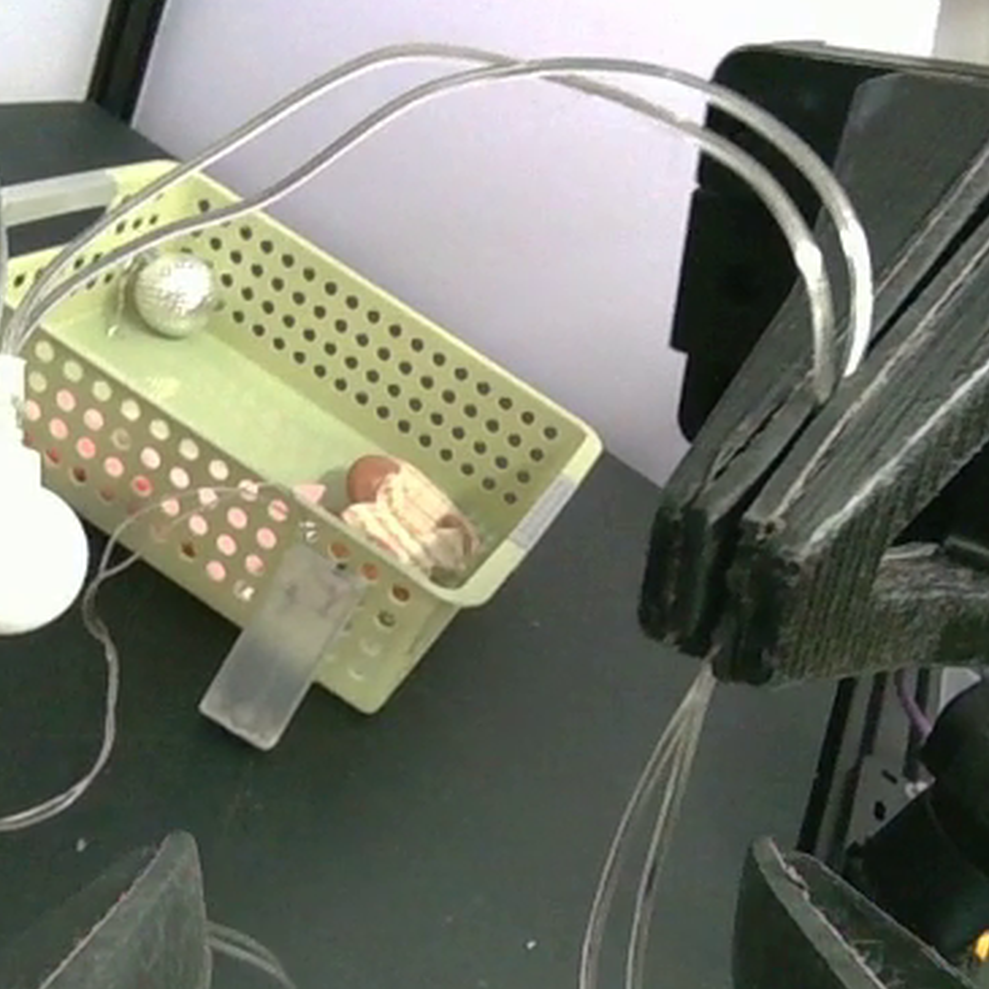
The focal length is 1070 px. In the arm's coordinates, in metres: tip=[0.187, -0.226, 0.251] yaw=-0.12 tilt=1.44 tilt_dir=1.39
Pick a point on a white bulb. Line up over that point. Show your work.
White bulb: at (4, 548)
Going straight down, the gripper lands: below the picture
Offset right in the picture ≈ -0.051 m
Offset up in the picture ≈ 0.025 m
Picture right, in the arm's axes = (cos(yaw), sin(yaw)) = (cos(-0.12), sin(-0.12)) = (0.993, -0.120)
Picture up, in the arm's axes = (-sin(yaw), cos(yaw)) = (0.120, 0.993)
Move = offset right × picture right + offset up × picture up = -0.051 × (0.993, -0.120) + 0.025 × (0.120, 0.993) = (-0.048, 0.031) m
Target = tip + move = (0.187, -0.226) + (-0.048, 0.031) = (0.139, -0.195) m
Length of the move = √((-0.048)² + 0.031²) = 0.057 m
Lined up before the move (within 0.02 m)? 0.057 ≥ 0.02, so no
